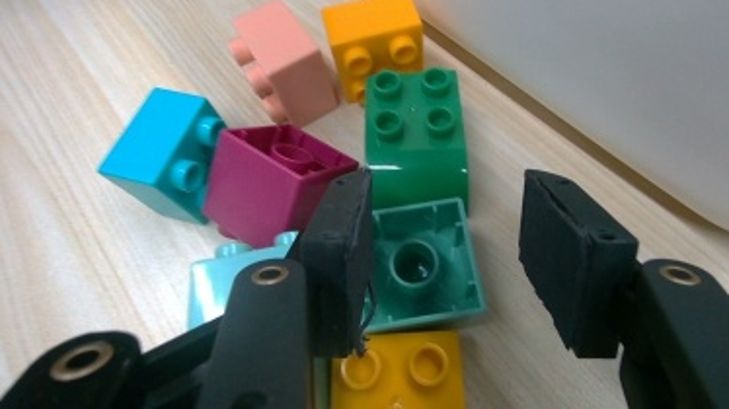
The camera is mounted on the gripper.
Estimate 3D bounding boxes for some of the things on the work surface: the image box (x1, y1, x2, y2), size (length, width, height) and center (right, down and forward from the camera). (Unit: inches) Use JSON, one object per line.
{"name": "teal toy block", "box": [97, 88, 226, 224], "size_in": [1.3, 0.9, 1.2], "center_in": [-2.2, -0.5, 5.6]}
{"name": "teal toy block", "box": [364, 199, 485, 333], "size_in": [1.2, 1.2, 0.8], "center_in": [0.6, 0.7, 4.8]}
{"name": "pink toy block", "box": [230, 0, 339, 127], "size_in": [1.2, 1.0, 1.2], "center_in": [-1.1, -1.8, 6.0]}

